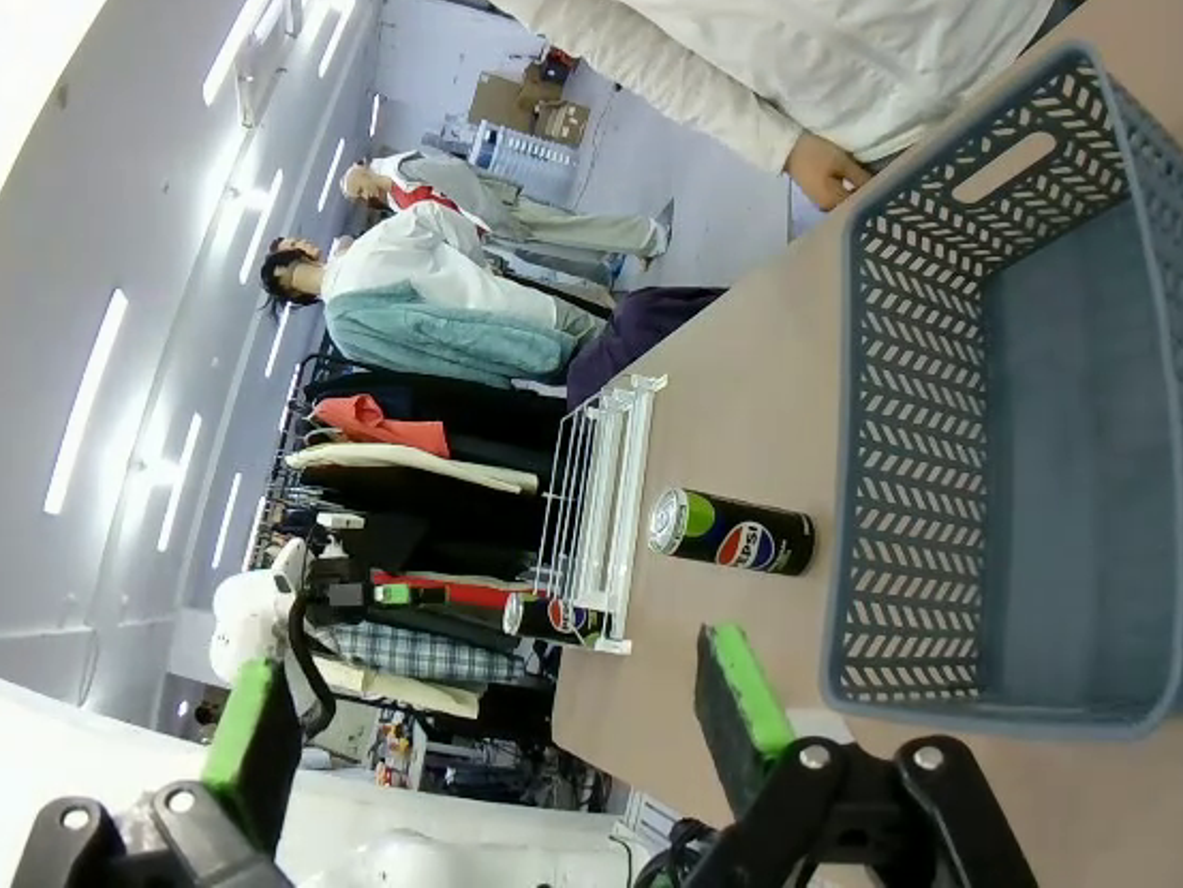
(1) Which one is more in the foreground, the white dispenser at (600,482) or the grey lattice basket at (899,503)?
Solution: the grey lattice basket
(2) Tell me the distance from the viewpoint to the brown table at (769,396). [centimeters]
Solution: ~75.4 cm
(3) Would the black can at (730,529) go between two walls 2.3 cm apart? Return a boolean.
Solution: false
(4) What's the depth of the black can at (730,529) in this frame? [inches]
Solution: ~23.5 in
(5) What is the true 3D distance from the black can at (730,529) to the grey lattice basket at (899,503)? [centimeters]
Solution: ~19.2 cm
